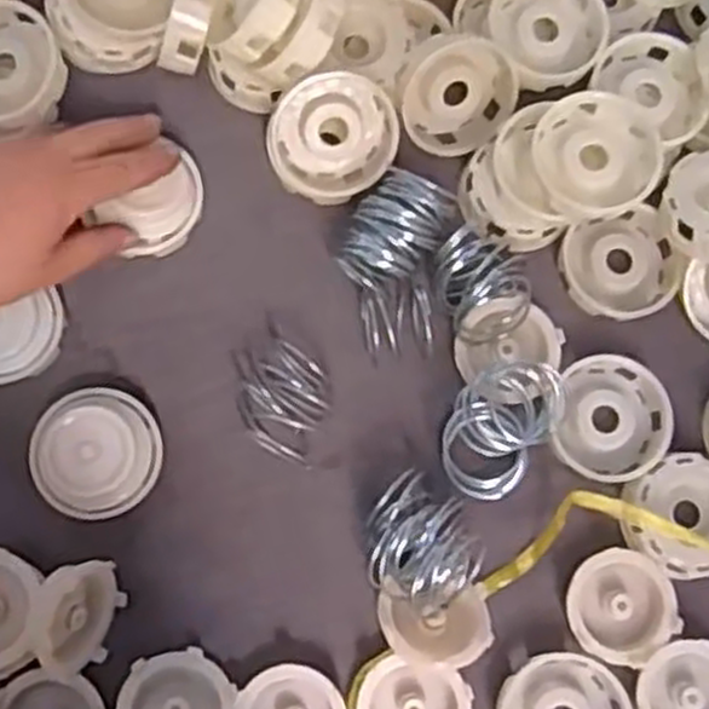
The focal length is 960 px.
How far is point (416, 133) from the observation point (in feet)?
1.64

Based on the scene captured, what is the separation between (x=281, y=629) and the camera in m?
0.46

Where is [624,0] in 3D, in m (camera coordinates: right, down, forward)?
(0.145, -0.190, 0.514)

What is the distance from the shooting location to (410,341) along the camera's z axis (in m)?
0.48

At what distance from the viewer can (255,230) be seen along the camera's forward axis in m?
0.49

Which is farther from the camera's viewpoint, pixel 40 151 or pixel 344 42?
pixel 344 42

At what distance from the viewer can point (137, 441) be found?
0.45 meters

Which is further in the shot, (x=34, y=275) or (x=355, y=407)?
(x=355, y=407)

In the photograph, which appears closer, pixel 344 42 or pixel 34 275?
pixel 34 275

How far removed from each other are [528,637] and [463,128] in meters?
0.26

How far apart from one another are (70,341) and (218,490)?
106 mm

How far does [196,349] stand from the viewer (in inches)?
19.10

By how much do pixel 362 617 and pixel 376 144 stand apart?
0.23 m

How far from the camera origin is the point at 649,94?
496 mm

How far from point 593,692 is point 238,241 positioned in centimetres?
28.0

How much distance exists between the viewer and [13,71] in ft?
1.58

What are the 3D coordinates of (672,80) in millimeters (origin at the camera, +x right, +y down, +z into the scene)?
(167, -144, 504)

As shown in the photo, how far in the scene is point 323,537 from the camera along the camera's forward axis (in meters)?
0.47

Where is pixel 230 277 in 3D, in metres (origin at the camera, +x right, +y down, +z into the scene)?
(-0.063, -0.039, 0.489)

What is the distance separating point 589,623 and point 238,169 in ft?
0.94

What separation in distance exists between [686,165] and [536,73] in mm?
89
